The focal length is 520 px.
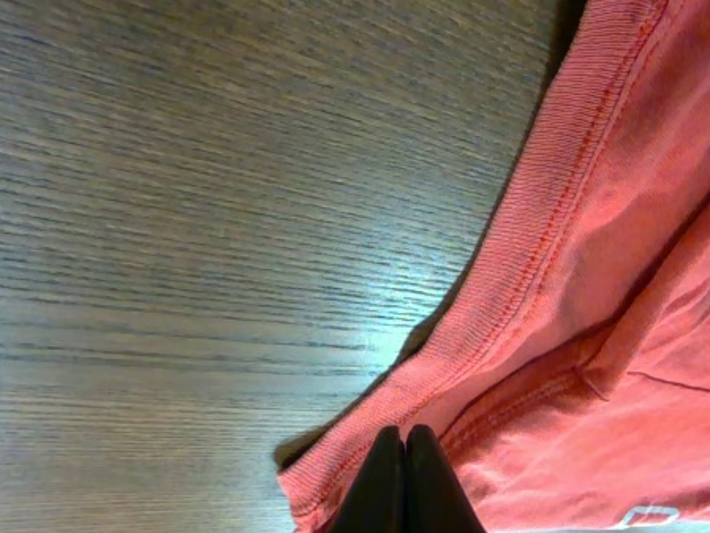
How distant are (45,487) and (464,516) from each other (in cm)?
15.3

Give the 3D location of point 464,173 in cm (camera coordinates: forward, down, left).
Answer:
(13.1, -2.4, -2.8)

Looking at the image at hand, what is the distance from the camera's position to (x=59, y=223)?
118mm

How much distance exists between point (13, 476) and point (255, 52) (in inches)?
5.57

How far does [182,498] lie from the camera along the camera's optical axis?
18.3 centimetres

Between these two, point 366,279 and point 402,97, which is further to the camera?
point 366,279

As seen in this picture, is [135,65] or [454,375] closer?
[135,65]

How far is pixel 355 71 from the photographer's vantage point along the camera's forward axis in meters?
0.11

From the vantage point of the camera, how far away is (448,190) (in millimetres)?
133

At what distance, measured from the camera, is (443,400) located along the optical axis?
18.1 cm

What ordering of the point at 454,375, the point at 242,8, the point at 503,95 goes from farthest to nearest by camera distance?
the point at 454,375
the point at 503,95
the point at 242,8

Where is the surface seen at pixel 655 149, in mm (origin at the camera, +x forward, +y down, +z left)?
(132, -32, -82)

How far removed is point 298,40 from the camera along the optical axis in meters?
0.10

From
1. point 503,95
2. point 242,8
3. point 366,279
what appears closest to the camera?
point 242,8

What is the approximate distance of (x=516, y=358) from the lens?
17.6 centimetres

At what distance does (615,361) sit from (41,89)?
17.9 centimetres

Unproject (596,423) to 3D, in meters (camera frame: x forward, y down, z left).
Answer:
(0.207, 0.066, -0.102)

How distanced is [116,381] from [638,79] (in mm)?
157

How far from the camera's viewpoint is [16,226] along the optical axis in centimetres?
11.6

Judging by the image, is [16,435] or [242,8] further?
[16,435]

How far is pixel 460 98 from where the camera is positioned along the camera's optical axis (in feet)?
0.39

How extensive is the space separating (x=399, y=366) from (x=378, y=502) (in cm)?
10.1

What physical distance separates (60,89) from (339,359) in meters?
0.10
